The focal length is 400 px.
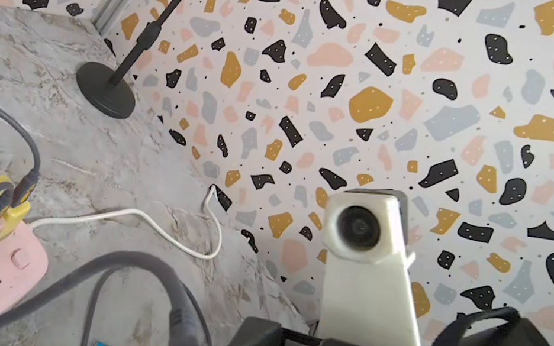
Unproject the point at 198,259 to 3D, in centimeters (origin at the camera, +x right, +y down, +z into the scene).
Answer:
(-12.1, 12.2, 59.5)

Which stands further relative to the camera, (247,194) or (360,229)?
(247,194)

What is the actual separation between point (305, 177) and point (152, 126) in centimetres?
29.2

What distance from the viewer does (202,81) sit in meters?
0.77

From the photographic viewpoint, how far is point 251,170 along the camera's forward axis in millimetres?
777

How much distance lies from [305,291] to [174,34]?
1.736 ft

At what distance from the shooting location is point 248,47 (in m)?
0.73

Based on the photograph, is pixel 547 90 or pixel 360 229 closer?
pixel 360 229

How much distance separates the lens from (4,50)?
497 millimetres

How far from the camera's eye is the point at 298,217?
774 millimetres

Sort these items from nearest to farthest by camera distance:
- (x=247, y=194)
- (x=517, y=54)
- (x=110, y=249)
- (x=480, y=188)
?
1. (x=110, y=249)
2. (x=517, y=54)
3. (x=480, y=188)
4. (x=247, y=194)

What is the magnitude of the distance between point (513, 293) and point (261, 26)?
0.55 meters

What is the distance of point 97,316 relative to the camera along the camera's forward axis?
0.41 metres

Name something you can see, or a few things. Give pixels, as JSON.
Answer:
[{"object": "soft grey cable", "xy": [182, 317]}]

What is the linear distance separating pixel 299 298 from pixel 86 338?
484mm

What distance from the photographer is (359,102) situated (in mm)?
712

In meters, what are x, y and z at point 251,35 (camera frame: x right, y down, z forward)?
(-0.051, -0.235, 0.728)

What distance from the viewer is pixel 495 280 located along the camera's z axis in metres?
0.72
